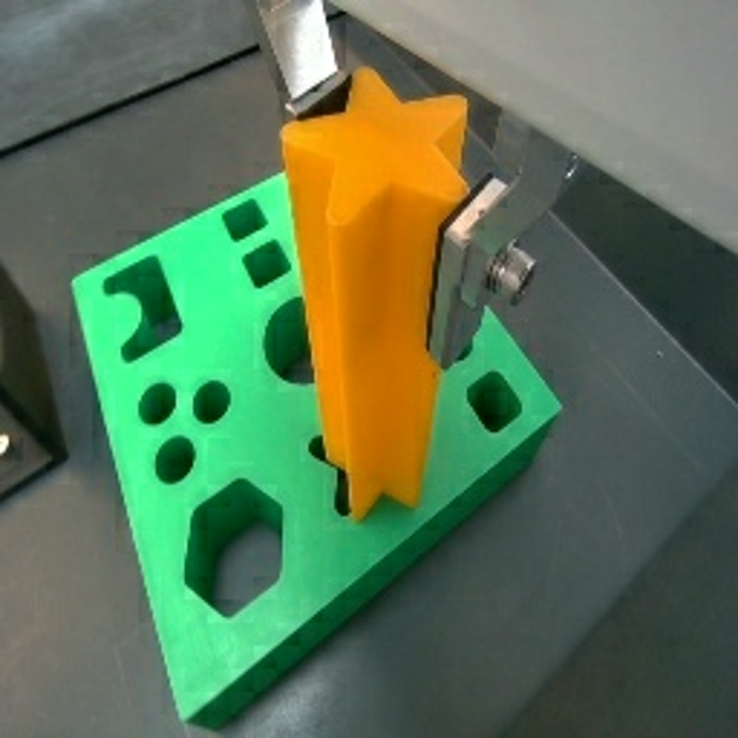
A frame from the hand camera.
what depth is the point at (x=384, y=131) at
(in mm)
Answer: 126 millimeters
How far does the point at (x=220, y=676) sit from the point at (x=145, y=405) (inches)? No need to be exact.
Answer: 5 inches
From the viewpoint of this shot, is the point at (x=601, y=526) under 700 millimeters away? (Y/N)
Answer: Y
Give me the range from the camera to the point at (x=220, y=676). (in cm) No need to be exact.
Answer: 20 centimeters
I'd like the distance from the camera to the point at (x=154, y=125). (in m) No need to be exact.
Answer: 0.46 meters
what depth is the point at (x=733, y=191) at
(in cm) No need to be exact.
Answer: 6 centimeters
